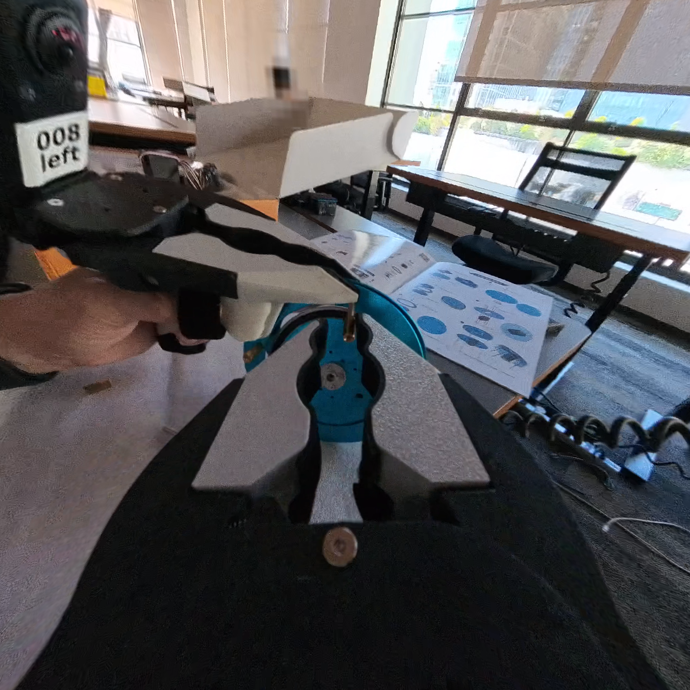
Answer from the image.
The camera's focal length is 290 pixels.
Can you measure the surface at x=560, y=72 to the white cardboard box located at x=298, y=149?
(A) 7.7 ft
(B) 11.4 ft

(B)

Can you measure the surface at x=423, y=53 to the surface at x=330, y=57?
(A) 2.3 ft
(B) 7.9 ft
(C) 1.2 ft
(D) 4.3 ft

(D)

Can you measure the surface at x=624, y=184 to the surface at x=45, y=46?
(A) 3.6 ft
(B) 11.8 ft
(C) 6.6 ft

(B)

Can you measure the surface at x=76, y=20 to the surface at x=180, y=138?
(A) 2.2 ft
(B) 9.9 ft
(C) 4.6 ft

(C)

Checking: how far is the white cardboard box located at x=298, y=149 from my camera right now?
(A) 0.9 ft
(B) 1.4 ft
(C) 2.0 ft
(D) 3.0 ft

(B)

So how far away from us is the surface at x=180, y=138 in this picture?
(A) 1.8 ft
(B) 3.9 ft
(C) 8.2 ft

(B)

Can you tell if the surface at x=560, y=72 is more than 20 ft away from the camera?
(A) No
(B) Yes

(A)

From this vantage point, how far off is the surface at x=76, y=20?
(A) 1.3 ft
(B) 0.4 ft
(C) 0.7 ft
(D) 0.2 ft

(B)

